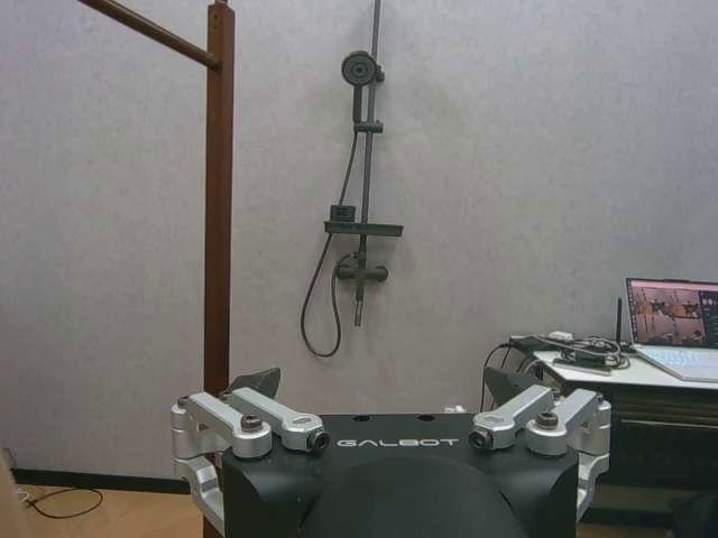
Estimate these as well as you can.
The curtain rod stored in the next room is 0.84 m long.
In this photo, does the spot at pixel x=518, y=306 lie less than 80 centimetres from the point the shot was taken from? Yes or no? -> No.
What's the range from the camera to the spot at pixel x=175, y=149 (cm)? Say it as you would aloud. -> One hundred sixty-three centimetres.
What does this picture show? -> A robot gripper faces a pale grey wall with a dark shower set mounted on it, with a brown post to the left and a laptop on a table to the right.
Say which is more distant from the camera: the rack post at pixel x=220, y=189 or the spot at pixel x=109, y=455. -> The spot at pixel x=109, y=455.
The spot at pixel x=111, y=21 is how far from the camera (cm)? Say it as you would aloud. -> One hundred fifty-six centimetres.
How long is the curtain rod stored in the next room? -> The curtain rod is 0.84 m long.
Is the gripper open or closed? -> The gripper is open, with its two fingers spread wide apart.
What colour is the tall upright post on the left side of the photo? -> Reddish brown
